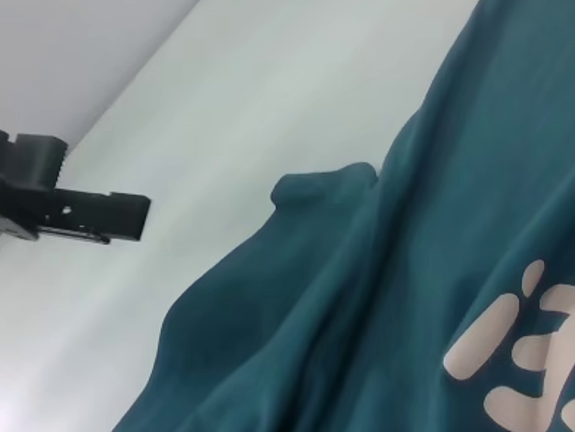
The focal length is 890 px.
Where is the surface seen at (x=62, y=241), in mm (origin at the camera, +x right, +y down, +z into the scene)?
(-171, 19, 672)

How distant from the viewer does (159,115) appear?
69.8 cm

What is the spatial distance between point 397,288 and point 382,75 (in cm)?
17.1

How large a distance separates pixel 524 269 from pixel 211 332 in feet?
0.508

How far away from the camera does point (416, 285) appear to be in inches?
14.14

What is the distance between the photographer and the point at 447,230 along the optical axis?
1.202ft

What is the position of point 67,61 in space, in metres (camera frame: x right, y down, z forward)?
(-0.193, -0.136, 0.780)

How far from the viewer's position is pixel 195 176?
23.08 inches

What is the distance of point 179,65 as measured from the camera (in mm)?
739

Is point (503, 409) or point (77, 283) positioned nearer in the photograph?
point (503, 409)

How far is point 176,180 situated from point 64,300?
4.44 inches

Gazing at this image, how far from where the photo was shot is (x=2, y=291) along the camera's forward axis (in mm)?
694

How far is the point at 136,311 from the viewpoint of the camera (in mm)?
524

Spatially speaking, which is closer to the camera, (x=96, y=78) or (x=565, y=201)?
(x=565, y=201)

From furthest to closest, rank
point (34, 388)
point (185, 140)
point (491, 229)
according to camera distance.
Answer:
point (185, 140) > point (34, 388) > point (491, 229)

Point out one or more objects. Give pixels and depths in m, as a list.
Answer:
- shirt (466, 244): 0.354 m

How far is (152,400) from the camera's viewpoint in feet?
1.340

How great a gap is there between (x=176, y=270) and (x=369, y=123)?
142 millimetres
